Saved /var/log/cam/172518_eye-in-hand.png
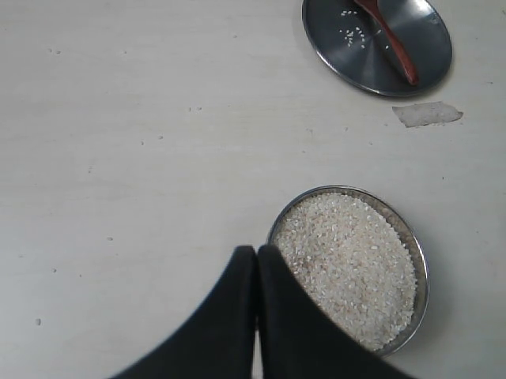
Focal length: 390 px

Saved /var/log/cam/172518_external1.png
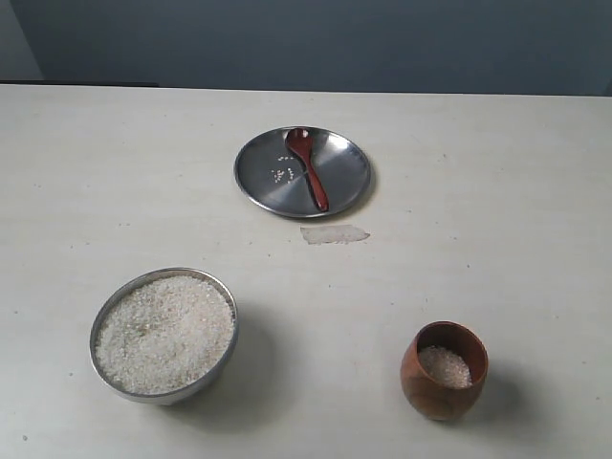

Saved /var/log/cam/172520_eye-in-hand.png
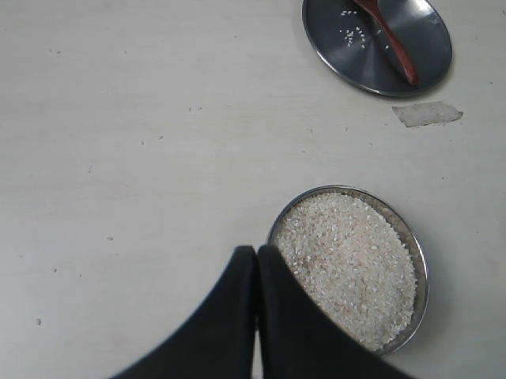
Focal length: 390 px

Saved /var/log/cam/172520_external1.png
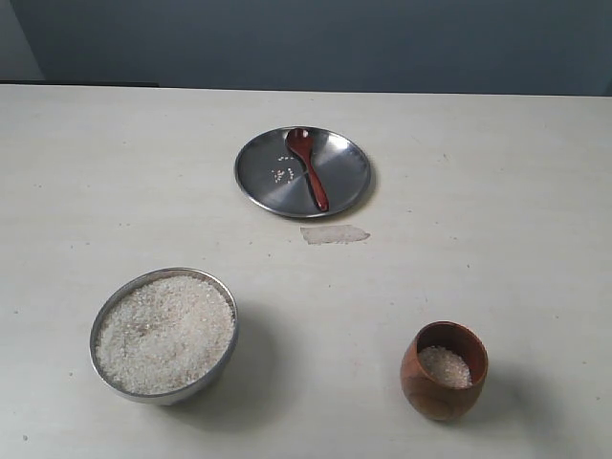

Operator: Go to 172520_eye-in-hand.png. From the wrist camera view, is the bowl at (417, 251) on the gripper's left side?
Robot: no
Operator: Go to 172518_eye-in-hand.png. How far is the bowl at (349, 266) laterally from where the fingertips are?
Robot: 0.083 metres right
